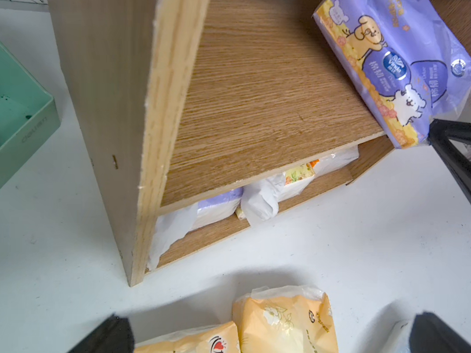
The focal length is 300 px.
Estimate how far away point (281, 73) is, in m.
0.245
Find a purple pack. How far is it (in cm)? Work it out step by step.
Position in the image: (412, 69)
Edges: (351, 79), (438, 15)
Apparent size = sqrt((438 - 351)^2 + (79 - 15)^2) = 108 px
Real size: about 9.2 cm
Depth = focal length * real size / apparent size = 300 * 9.2 / 108 = 25.6 cm
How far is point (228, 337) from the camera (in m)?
0.248
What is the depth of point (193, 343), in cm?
23.6
